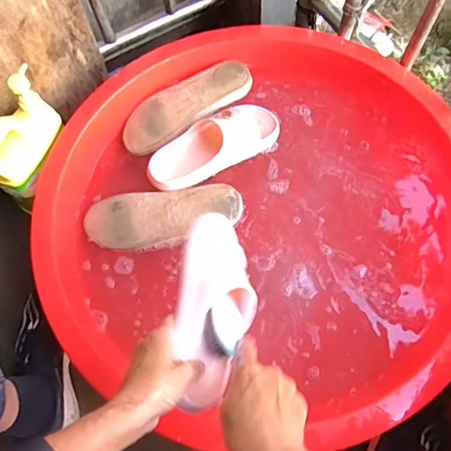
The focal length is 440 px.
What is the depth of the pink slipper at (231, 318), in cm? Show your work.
Edges: (224, 215), (197, 412)
Real span parallel to the image plane ~ 23.3 cm
Apparent span = sqrt((224 - 197)**2 + (412 - 215)**2) = 199 px
Distance = focal length * real span / apparent span = 440 * 23.3 / 199 = 51.5 cm
